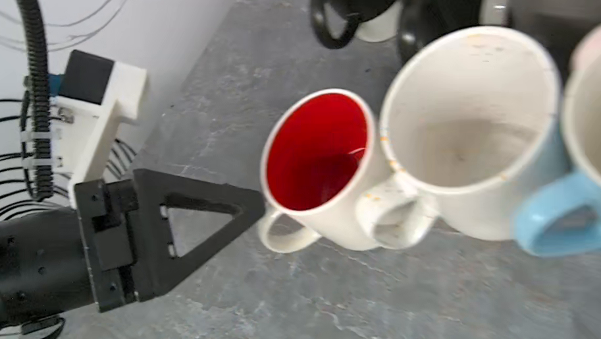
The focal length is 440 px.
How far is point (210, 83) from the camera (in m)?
0.52
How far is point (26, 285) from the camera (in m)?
0.23
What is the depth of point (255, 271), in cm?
37.4
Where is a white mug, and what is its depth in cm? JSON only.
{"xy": [334, 149], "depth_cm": 31.1}
